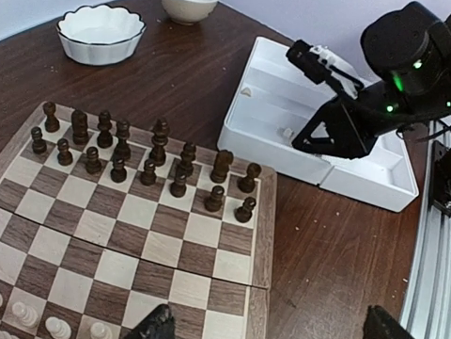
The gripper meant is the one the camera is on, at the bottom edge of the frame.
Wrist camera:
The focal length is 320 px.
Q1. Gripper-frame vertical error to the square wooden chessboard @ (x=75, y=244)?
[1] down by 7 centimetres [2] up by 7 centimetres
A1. [1] down by 7 centimetres

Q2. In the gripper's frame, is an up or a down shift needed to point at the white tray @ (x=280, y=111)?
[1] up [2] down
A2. [2] down

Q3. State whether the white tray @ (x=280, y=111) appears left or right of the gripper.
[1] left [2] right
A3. [2] right

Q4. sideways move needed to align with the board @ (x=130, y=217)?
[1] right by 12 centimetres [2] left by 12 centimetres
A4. [2] left by 12 centimetres

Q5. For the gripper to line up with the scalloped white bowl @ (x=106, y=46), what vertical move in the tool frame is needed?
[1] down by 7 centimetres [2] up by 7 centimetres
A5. [2] up by 7 centimetres

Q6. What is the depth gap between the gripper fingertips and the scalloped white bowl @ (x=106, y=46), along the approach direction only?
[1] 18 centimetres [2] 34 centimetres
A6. [2] 34 centimetres

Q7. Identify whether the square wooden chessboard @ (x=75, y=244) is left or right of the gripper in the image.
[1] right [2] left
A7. [2] left

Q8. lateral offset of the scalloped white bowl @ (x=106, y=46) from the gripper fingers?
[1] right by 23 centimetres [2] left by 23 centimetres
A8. [2] left by 23 centimetres

